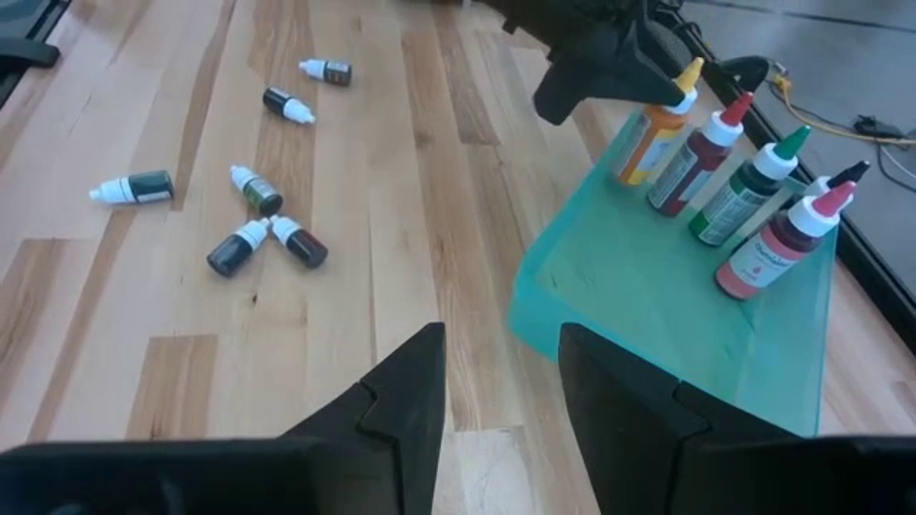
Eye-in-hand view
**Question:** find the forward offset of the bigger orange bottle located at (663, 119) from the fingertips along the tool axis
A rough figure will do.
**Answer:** Approximately 282 millimetres

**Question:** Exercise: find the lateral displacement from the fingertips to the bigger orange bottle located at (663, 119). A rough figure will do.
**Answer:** Right: 148 millimetres

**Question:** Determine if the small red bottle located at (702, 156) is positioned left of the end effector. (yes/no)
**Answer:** No

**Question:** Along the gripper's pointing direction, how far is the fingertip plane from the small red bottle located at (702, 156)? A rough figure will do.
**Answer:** Approximately 289 millimetres

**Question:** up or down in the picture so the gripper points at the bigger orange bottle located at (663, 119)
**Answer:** Up

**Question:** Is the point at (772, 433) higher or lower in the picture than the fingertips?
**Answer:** Lower

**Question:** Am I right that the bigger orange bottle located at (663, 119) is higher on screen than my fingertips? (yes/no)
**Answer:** Yes

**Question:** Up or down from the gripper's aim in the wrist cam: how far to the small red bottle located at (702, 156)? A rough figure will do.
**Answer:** Up: 2 millimetres

